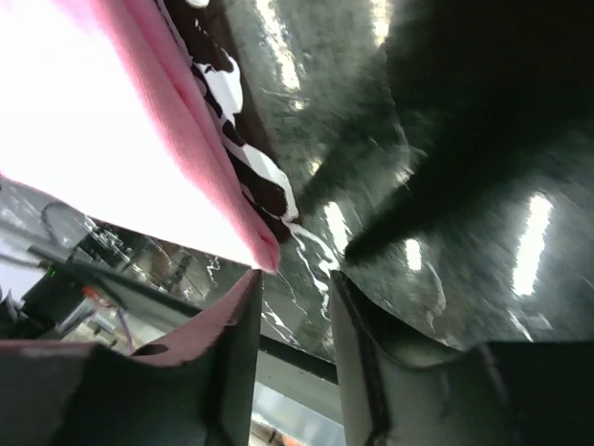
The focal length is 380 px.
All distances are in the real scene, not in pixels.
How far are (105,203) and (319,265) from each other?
0.125 metres

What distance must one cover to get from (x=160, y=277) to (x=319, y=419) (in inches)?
9.79

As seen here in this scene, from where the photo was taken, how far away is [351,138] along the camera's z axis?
0.099 meters

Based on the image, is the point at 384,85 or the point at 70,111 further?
the point at 70,111

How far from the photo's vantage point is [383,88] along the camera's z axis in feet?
0.276

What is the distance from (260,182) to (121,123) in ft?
0.163

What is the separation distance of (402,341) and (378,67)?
0.193 ft

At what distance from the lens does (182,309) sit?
1.232ft

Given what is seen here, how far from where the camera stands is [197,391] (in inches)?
2.38

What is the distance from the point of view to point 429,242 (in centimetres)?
11.4

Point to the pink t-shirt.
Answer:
(104,139)

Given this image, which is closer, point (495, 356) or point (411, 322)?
point (495, 356)

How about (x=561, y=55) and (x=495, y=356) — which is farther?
(x=561, y=55)

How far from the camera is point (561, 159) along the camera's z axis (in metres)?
0.076

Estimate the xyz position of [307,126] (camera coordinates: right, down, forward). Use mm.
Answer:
(3, -27, 104)

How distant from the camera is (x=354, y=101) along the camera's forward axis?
9.1cm

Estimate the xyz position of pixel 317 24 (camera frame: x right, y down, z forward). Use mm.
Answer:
(4, -43, 81)

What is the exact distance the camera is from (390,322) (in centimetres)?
9.1
